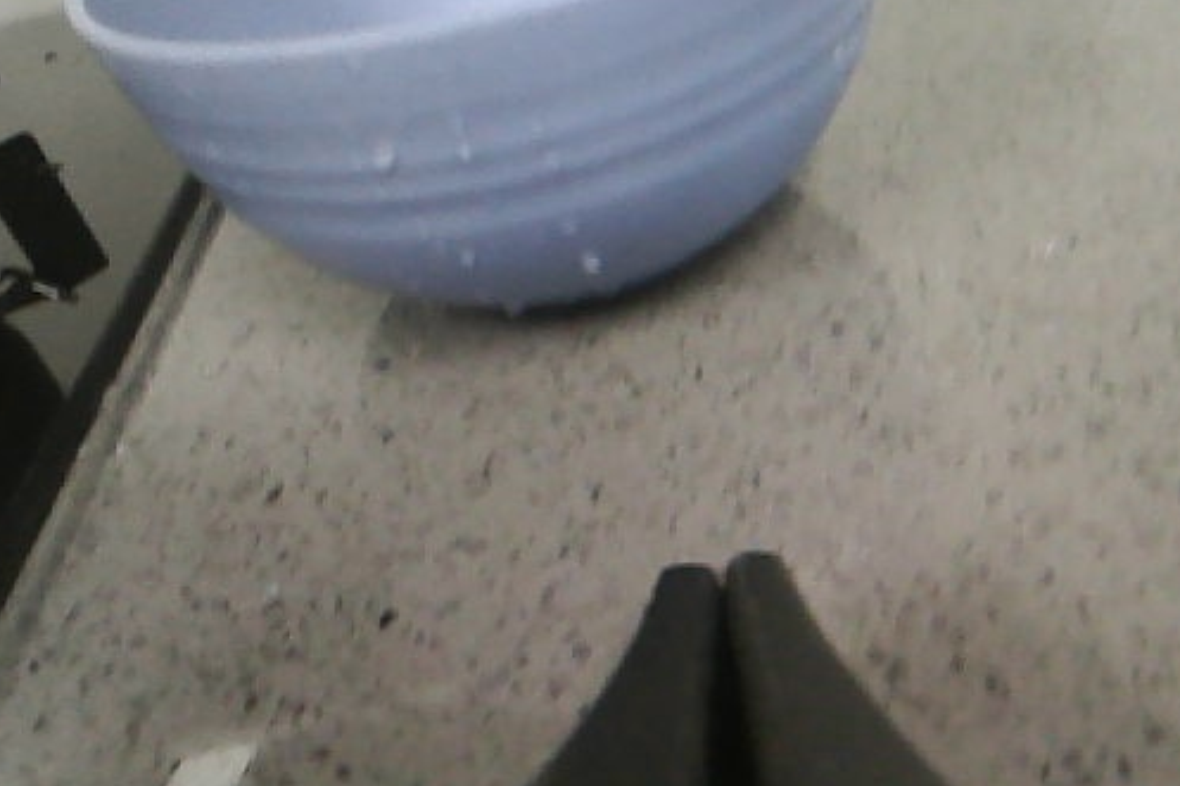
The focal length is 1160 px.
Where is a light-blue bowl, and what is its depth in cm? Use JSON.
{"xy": [509, 43], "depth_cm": 15.8}
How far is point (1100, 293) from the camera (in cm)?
20.6
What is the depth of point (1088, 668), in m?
0.147
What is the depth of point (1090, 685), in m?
0.145
